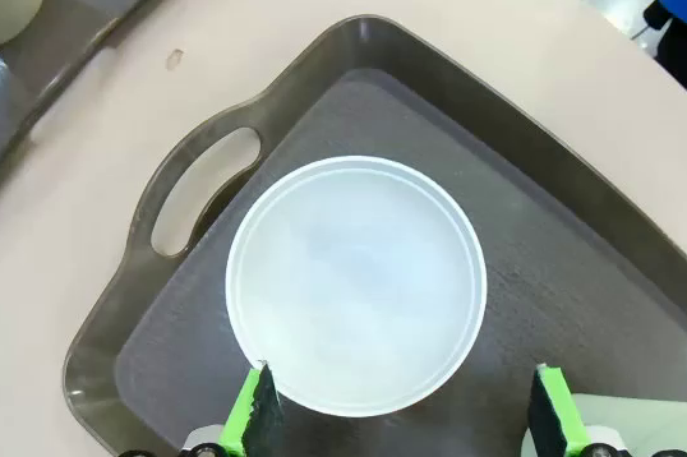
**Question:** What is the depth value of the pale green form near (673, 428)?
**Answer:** approx. 13.9 centimeters

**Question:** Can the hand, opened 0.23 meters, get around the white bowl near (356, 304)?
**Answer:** yes

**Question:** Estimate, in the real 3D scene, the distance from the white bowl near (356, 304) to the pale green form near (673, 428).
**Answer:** approx. 15.5 centimeters

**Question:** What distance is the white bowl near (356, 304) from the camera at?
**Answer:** approx. 23.0 centimeters

